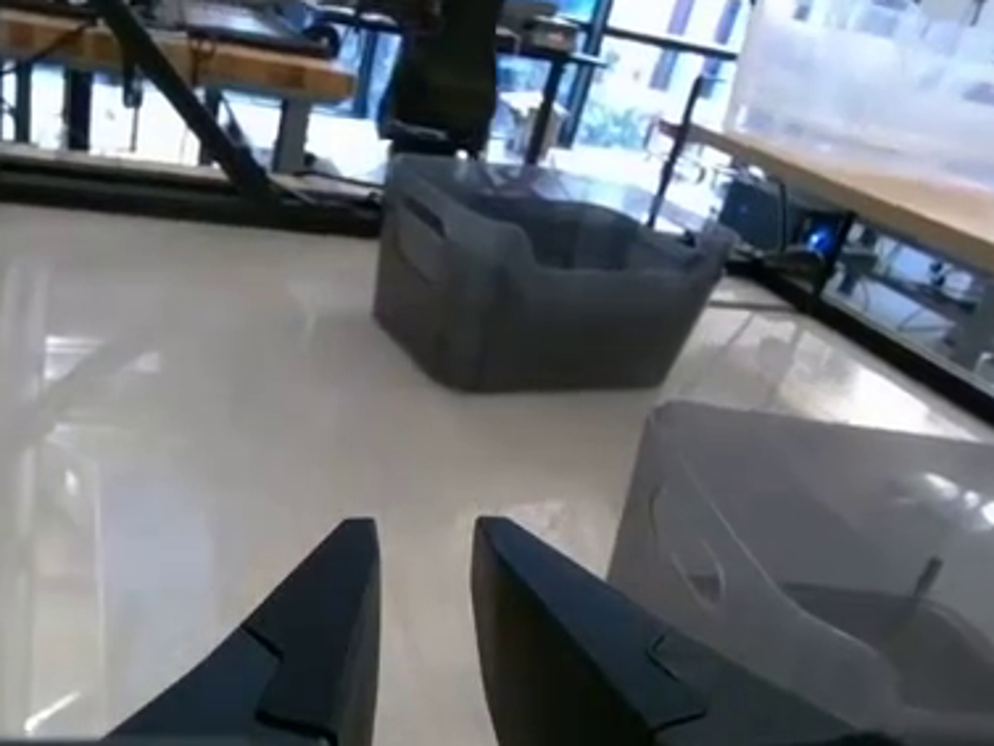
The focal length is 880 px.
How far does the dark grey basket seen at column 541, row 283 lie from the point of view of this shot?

18.5 in

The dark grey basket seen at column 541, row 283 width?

7.8 in

